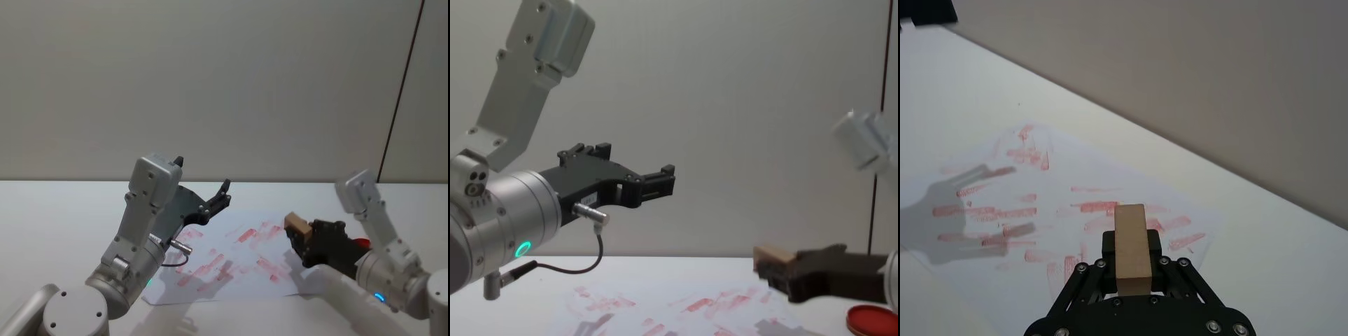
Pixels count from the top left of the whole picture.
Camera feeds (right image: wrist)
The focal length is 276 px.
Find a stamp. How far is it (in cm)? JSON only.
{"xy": [1131, 242], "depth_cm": 14.7}
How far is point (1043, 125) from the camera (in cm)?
37.4
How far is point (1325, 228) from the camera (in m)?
0.314
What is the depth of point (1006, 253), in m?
0.248
